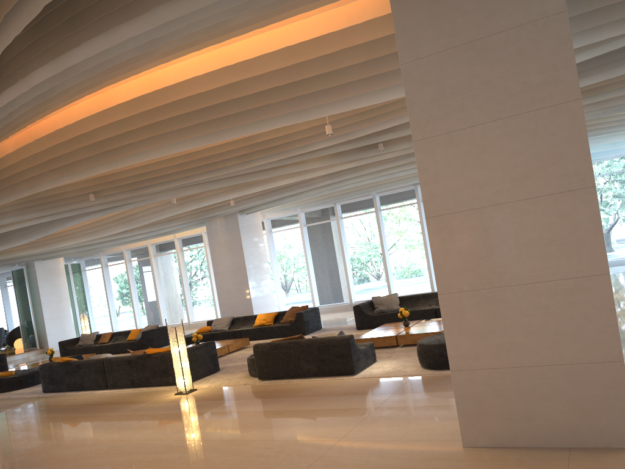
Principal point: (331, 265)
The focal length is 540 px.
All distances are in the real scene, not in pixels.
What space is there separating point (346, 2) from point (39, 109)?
11.2 feet

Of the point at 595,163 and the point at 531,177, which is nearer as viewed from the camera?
the point at 531,177

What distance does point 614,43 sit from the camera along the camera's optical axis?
6.12 meters

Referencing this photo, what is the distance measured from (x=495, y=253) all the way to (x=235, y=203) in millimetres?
11315

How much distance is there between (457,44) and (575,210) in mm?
1544

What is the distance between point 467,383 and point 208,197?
984 cm

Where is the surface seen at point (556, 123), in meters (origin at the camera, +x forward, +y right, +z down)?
(3.89, 1.62, -1.02)

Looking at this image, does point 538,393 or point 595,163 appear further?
point 595,163

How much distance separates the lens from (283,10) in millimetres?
4668

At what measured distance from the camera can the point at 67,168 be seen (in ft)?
26.4

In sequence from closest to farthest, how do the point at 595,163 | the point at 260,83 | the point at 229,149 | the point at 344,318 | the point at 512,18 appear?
1. the point at 512,18
2. the point at 260,83
3. the point at 229,149
4. the point at 344,318
5. the point at 595,163

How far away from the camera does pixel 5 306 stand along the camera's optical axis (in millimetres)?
25538

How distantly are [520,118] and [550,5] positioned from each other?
79cm

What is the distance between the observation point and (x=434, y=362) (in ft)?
23.3

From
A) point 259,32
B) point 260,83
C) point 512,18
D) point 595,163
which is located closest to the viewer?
point 512,18

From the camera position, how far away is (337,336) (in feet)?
25.4

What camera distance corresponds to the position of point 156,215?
1415 centimetres

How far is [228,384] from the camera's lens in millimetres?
8524

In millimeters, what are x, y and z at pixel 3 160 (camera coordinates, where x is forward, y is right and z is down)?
(8060, -4873, -1560)

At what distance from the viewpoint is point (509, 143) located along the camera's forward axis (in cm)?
404

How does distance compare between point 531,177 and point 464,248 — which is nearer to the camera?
point 531,177

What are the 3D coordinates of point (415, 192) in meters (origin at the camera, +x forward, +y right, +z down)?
(16.34, 2.54, -2.22)

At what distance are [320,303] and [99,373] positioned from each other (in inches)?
366
